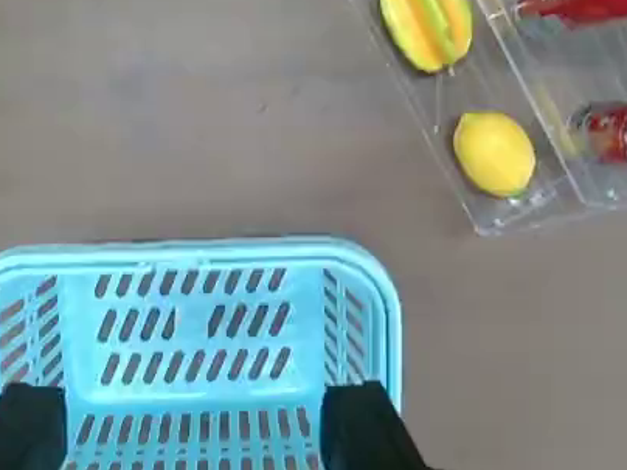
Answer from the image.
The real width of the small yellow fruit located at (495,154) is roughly 7 centimetres.
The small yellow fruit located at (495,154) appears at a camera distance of 53 centimetres.
